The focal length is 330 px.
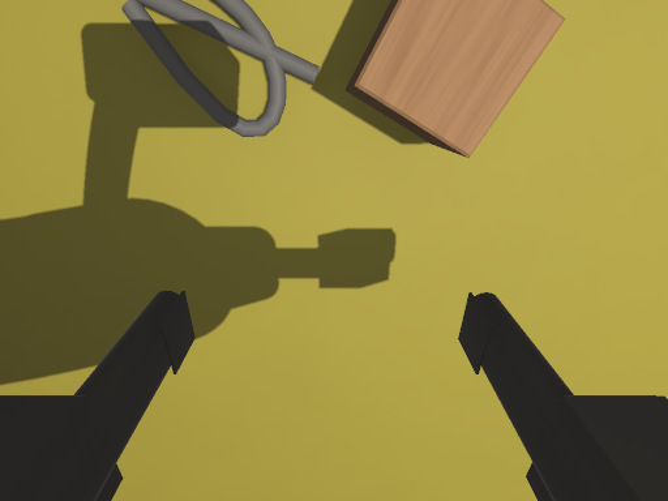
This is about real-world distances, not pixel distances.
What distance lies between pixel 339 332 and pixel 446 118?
4.69 inches

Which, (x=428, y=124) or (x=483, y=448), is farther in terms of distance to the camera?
(x=483, y=448)

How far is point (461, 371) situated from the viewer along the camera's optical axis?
7.57 inches

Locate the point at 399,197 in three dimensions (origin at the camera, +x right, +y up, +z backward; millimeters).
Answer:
(30, 24, -149)

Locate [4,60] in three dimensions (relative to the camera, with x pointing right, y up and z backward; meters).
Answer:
(-0.122, 0.070, -0.123)

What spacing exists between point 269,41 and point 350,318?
0.128 metres

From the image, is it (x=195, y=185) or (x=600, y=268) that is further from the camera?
(x=600, y=268)

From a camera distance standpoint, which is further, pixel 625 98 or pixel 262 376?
pixel 262 376

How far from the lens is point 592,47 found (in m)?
0.128

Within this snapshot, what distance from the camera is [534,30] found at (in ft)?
0.292

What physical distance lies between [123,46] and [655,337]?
0.294m

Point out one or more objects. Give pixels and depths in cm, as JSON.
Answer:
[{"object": "block", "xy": [452, 64], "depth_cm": 9.2}]

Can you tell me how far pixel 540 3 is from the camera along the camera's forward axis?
0.087 metres

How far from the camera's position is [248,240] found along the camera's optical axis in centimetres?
15.5

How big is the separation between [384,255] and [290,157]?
0.206 ft

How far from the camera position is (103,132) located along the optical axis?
13.4cm

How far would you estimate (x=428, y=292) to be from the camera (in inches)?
6.69

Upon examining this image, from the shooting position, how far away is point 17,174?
0.457ft
